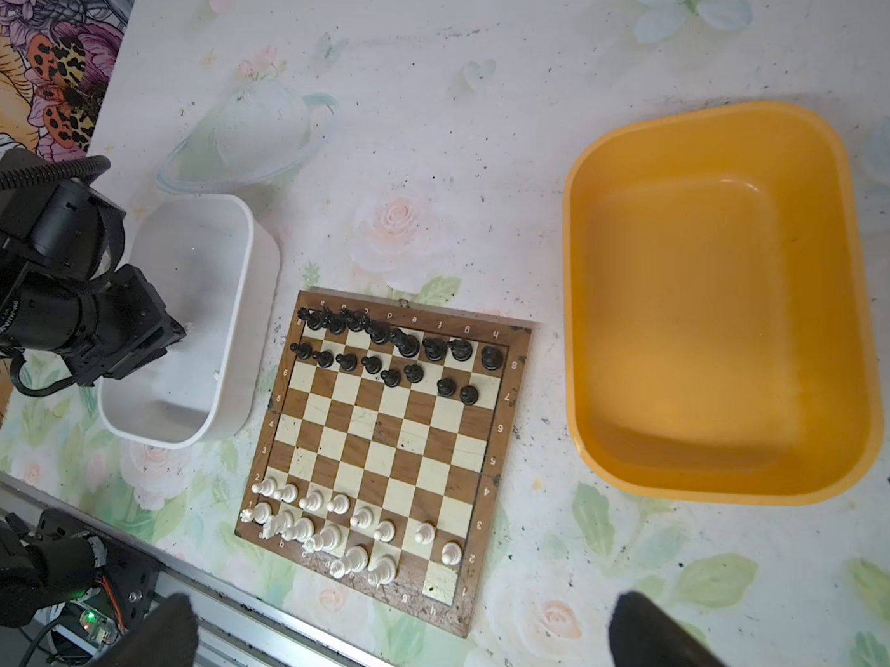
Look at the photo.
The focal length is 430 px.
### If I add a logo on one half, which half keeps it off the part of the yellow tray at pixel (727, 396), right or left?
left

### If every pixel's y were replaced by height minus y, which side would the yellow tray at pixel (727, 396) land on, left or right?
right

